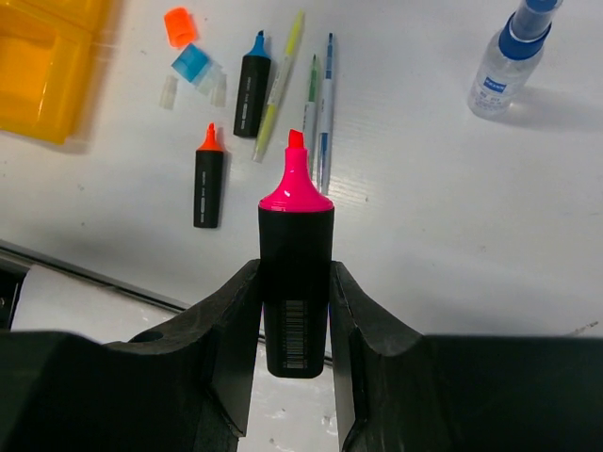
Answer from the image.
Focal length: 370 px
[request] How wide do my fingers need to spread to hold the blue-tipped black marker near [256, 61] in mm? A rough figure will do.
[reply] ~26 millimeters
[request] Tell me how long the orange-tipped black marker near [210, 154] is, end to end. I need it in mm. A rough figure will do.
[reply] ~98 millimeters
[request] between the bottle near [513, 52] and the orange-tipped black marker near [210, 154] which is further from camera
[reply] the orange-tipped black marker
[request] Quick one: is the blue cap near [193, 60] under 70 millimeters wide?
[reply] yes
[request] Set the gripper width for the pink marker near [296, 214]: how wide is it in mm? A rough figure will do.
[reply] ~26 millimeters
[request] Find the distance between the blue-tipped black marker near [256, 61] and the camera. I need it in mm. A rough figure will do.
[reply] ~335 millimeters
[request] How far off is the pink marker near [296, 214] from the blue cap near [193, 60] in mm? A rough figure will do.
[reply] ~301 millimeters
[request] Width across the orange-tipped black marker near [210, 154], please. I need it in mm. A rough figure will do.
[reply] ~25 millimeters
